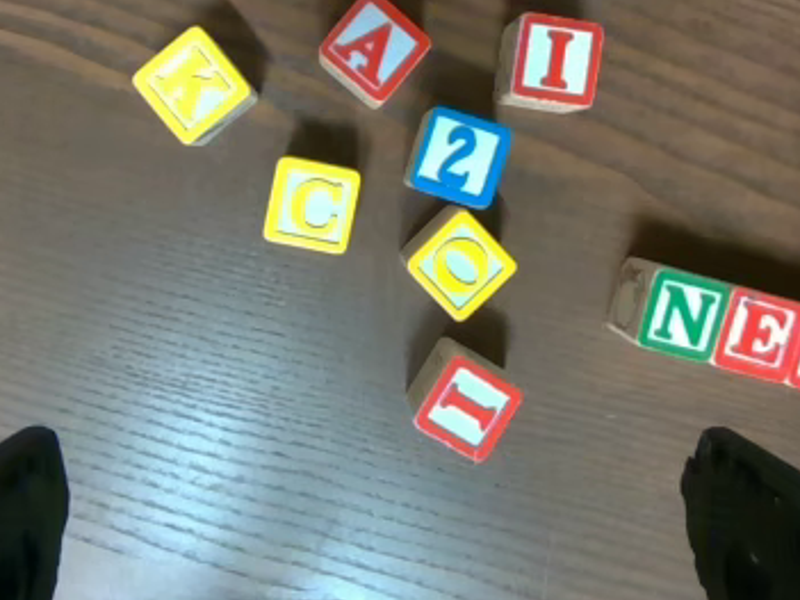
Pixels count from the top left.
(1) Starting at the yellow block @ (x=315, y=188) and applying the offset to the blue-lettered cube @ (x=463, y=142) twice, on which side of the blue-lettered cube @ (x=463, y=142) do you land, right or left?
Solution: Right
(2) If the blue-lettered cube @ (x=463, y=142) tows the yellow block @ (x=315, y=188) behind it, which way is the pair heading in the image, left or right?
Solution: Right
